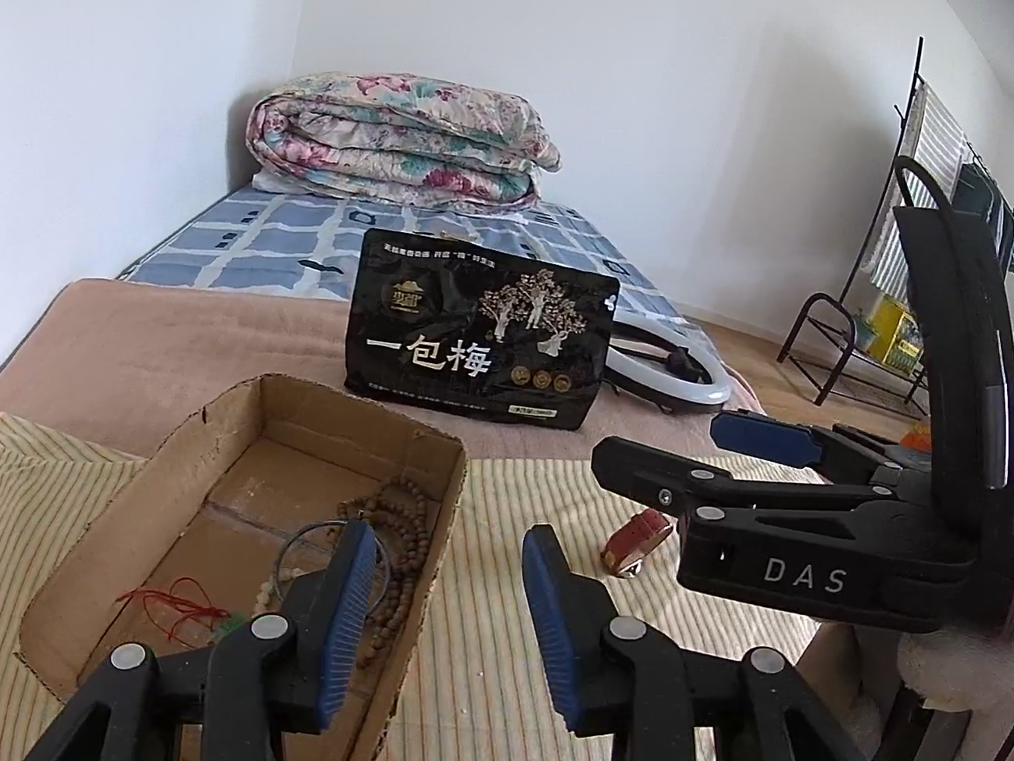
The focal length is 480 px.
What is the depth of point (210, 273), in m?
0.62
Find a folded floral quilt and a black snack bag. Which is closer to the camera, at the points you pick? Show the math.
Folded floral quilt: pixel (398, 141), depth ≈ 98.5 cm
Black snack bag: pixel (483, 336), depth ≈ 42.6 cm
Compare the depths: 42.6 < 98.5
Closer to the camera: black snack bag
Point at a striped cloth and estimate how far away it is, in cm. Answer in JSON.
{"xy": [507, 742], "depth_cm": 21.9}
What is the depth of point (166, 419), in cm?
36.1
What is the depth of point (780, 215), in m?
1.54
